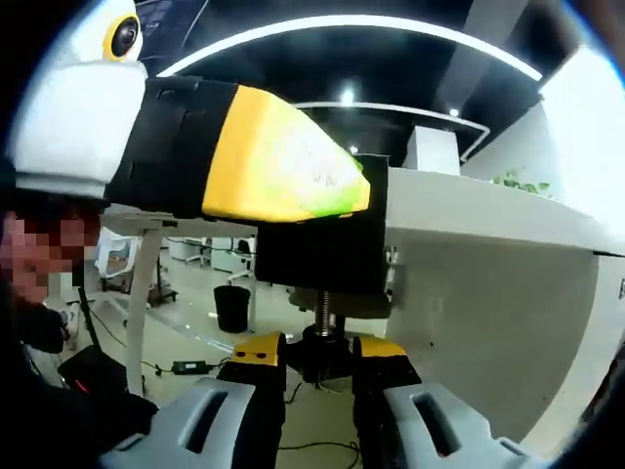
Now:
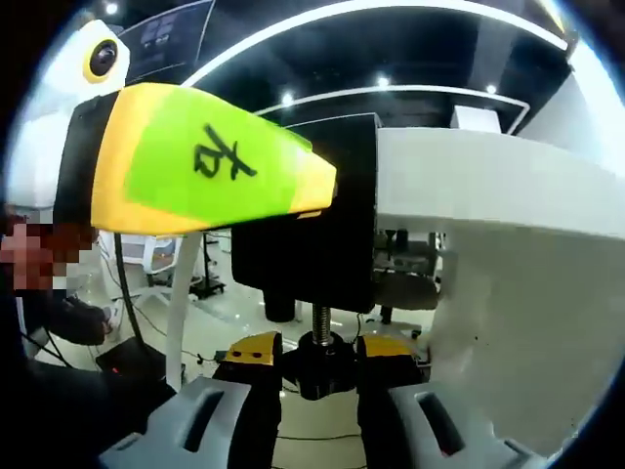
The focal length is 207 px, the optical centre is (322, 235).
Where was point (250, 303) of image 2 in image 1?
[201, 313]
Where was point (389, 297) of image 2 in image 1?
[343, 307]
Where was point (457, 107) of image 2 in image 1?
[417, 128]
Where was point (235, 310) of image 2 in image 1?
[187, 320]
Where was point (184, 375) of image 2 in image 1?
[144, 387]
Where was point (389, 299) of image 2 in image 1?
[343, 309]
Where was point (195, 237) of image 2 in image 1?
[156, 242]
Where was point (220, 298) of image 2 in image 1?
[172, 306]
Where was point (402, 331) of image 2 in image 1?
hidden
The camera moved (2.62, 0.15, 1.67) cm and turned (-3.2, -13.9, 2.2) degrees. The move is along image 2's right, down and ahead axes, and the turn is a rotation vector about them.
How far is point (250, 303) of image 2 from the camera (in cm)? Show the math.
In image 1: (201, 313)
Lens distortion: too large to triangulate
Depth by eye ≈ 161.1 cm
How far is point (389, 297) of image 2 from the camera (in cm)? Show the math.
In image 1: (343, 307)
Lens distortion: small
Corrected for the turn = (343, 307) rotated by (3.2, 13.9, -2.2) degrees = (398, 296)
Shift in x = 398 - 389 = 9 px, too small to triangulate
Depth by eye ≈ 85.4 cm
